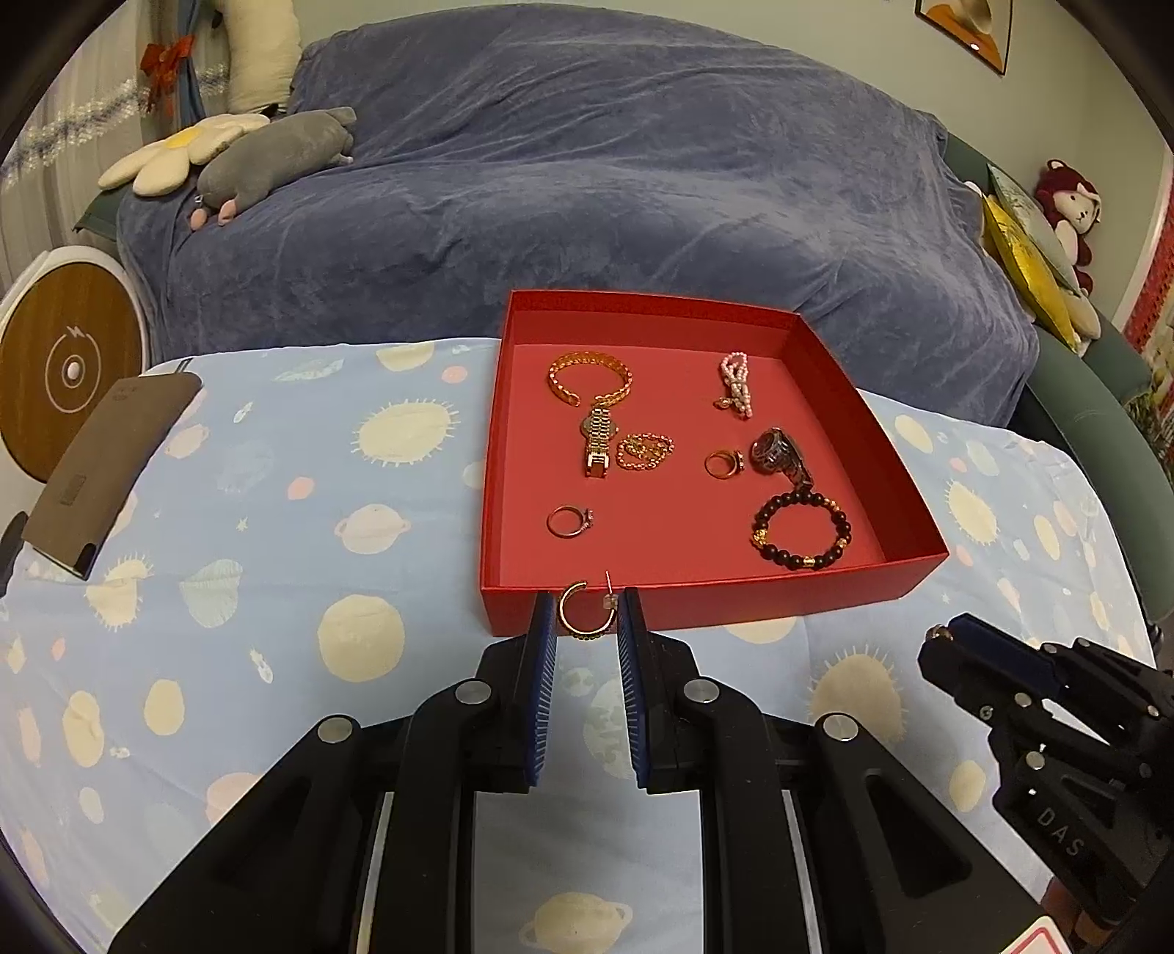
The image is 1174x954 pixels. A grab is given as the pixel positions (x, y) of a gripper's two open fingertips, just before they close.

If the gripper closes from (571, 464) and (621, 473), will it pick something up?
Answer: Yes

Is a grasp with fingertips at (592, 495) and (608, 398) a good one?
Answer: No

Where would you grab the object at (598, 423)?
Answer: [[577, 450], [616, 452]]

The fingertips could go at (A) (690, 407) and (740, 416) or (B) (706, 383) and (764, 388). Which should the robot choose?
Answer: B

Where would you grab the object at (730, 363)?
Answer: [[711, 382], [757, 393]]

